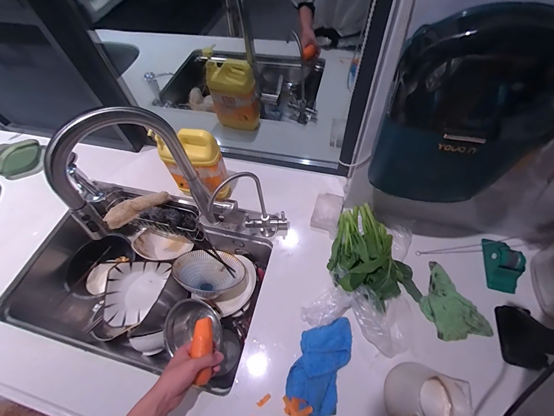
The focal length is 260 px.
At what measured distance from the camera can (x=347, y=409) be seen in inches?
19.83

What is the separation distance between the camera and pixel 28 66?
67.5 centimetres

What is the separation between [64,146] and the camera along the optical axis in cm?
38.8

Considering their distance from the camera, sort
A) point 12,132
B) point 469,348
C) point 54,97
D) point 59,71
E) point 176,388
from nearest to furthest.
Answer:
point 176,388, point 469,348, point 59,71, point 54,97, point 12,132

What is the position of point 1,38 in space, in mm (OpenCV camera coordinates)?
(-625, -384, 600)

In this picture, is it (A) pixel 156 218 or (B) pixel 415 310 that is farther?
(A) pixel 156 218

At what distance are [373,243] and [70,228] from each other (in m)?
0.858

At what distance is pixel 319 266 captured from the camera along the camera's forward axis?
2.125ft

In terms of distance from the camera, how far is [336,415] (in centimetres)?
50.1

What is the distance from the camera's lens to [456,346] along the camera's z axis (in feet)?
1.808

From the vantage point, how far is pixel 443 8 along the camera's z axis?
0.329m

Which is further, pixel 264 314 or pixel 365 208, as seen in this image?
pixel 365 208

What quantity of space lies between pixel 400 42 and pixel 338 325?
523 millimetres

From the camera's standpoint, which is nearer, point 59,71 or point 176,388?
point 176,388

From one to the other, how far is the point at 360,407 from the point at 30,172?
3.641 ft

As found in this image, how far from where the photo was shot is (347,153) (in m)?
0.699

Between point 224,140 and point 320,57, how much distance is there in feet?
1.901

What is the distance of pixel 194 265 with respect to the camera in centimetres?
79.9

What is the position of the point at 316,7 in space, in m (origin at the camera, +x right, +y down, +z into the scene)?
(0.152, -0.760, 1.005)

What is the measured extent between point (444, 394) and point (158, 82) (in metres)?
1.264

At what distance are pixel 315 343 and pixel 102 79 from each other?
3.210 feet

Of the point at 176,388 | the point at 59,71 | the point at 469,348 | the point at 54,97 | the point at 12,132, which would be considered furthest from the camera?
the point at 12,132

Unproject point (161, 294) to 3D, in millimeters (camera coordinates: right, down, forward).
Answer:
(-297, 222, 681)
